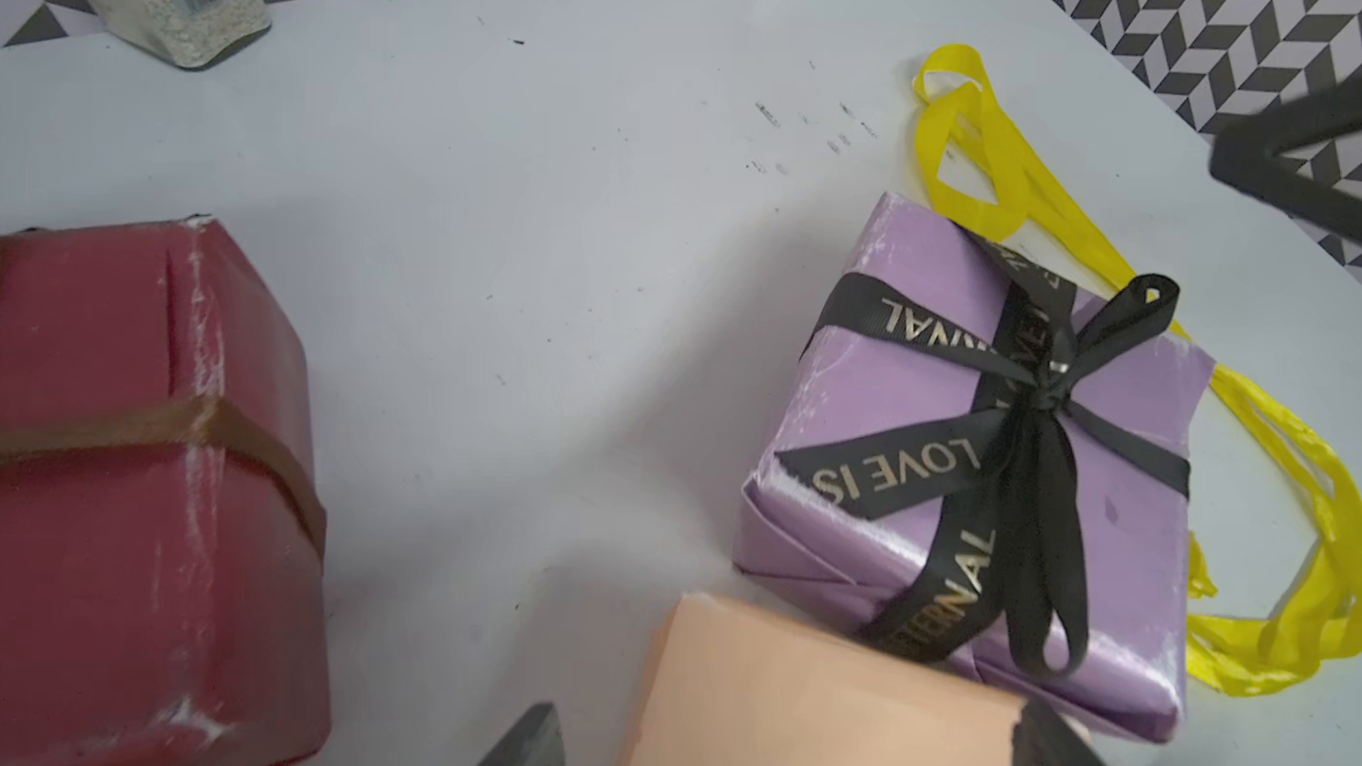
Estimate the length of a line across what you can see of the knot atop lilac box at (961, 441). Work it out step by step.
Physical size ≈ 13.3 cm
Endpoints: (796, 384), (1185, 520)
Size in pixels = √((1185 - 796)² + (520 - 384)²) = 412 px
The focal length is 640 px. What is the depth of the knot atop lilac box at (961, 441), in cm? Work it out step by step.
Distance = focal length × physical size / size in pixels = 640 × 13.3 / 412 = 20.7 cm
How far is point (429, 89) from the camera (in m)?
0.339
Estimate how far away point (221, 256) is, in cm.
18.6
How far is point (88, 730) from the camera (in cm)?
12.4
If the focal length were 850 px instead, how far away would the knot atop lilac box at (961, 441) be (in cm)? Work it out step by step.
Distance = focal length × physical size / size in pixels = 850 × 13.3 / 412 = 27.4 cm
